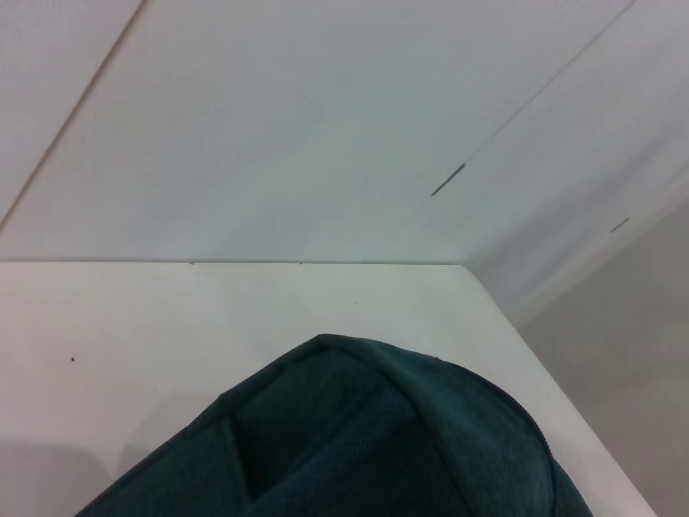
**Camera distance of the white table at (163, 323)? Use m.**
0.423 metres

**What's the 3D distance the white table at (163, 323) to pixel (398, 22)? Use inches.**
9.2 inches

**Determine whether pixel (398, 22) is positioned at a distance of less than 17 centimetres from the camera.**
no

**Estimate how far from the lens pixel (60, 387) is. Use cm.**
34.4 centimetres

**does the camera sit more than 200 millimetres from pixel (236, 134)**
yes

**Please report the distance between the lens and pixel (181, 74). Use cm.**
31.9 centimetres

